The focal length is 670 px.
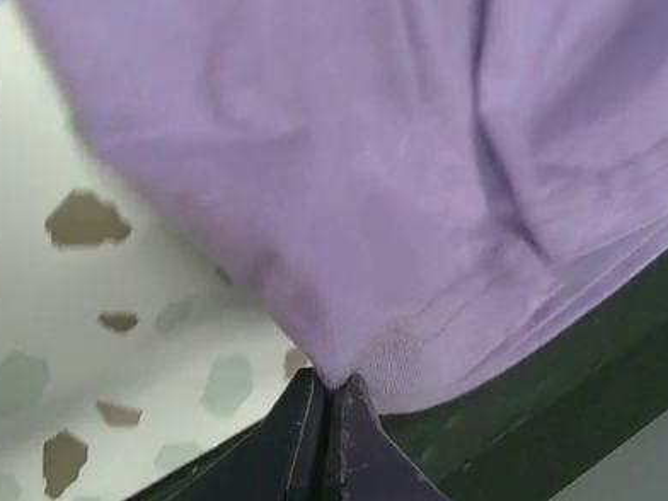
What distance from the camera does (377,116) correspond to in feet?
0.634

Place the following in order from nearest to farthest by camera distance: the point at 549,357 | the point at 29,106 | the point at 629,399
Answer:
the point at 29,106, the point at 549,357, the point at 629,399

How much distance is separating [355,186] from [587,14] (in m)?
0.092

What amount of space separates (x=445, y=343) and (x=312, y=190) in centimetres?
6.0

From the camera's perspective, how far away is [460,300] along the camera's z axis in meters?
0.201

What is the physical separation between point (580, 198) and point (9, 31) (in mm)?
159

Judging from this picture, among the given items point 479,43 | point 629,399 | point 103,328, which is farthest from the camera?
point 629,399

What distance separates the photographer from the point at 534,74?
0.671 feet

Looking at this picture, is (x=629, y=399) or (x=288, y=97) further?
(x=629, y=399)

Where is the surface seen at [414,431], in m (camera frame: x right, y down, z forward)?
(0.029, 0.065, 0.235)

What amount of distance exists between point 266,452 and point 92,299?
98 mm

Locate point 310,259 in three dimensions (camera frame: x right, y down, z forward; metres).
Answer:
(-0.006, 0.003, 0.183)

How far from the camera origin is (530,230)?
0.205m

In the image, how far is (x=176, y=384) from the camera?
0.193 m

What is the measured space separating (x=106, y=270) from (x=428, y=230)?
0.303 feet

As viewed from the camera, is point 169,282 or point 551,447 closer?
point 169,282

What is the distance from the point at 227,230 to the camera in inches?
6.92

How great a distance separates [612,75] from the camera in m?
0.199

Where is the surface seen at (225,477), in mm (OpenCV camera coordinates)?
(-14, 30, 86)

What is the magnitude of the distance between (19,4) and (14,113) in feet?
0.078

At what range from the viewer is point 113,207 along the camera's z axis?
0.172m

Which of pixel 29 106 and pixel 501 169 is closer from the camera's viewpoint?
pixel 29 106

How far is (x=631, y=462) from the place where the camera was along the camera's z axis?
0.997 feet
